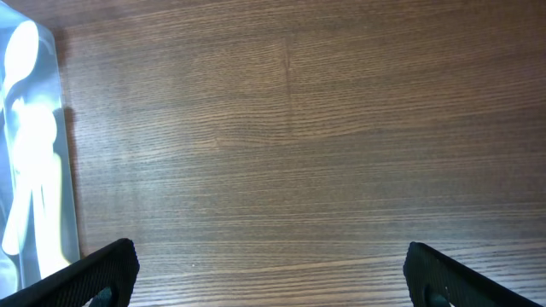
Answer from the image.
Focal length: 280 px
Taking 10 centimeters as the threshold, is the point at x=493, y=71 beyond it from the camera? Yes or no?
Yes.

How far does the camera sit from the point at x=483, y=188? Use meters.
Approx. 0.251 meters.

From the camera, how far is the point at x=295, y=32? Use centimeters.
Approx. 26.8 centimeters.

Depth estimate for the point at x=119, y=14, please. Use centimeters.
Approx. 28.4 centimeters.

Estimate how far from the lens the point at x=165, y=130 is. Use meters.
Approx. 0.279 meters.

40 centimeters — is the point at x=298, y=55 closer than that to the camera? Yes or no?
Yes.

